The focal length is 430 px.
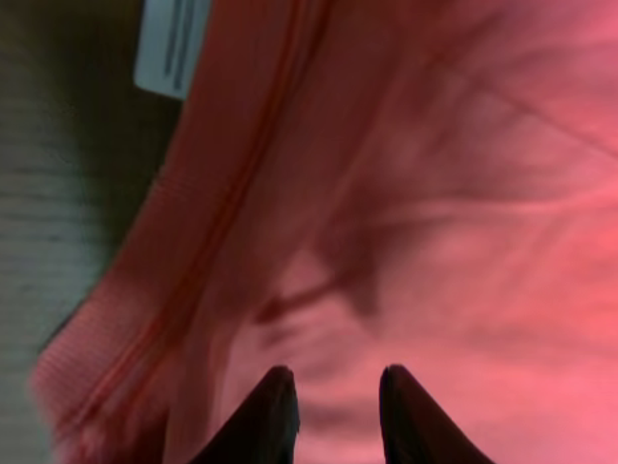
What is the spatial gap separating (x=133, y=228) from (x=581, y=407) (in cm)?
14.9

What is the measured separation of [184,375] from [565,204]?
110 mm

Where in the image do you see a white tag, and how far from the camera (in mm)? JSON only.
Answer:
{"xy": [169, 41], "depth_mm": 87}

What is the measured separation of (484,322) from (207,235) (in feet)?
0.262

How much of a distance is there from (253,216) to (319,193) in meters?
0.016

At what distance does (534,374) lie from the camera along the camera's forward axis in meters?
0.130

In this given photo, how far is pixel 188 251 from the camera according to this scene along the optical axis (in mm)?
102

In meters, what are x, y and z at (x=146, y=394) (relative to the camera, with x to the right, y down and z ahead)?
(-0.041, 0.042, 0.113)

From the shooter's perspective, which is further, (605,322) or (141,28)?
(605,322)

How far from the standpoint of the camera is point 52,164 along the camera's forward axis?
91 mm

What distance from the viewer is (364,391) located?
0.400ft

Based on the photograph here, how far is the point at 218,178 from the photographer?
0.097 metres

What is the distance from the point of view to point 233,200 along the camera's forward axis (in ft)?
0.325

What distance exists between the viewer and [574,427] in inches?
5.56

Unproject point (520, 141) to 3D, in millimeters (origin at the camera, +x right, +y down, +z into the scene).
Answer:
(53, -22, 104)

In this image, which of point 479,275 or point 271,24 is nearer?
point 271,24

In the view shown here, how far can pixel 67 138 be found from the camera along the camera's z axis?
0.296ft

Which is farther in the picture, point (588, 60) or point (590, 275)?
point (590, 275)
